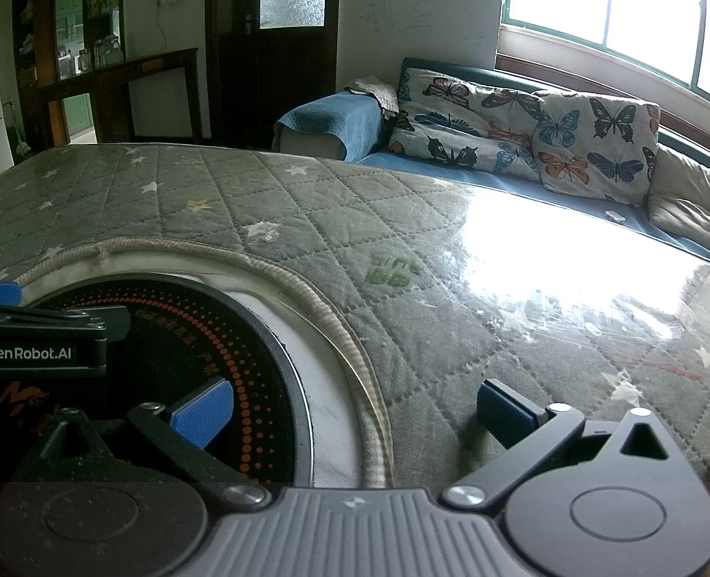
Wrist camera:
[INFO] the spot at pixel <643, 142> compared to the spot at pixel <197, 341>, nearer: The spot at pixel <197, 341>
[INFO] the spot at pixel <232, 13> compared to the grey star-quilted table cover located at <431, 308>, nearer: The grey star-quilted table cover located at <431, 308>
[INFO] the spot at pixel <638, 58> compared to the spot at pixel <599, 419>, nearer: The spot at pixel <599, 419>
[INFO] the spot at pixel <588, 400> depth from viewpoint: 0.147 meters
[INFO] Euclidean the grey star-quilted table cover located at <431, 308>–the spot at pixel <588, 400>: 0.094 meters
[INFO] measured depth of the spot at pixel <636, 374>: 0.159 meters
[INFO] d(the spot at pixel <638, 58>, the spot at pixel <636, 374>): 2.402 meters
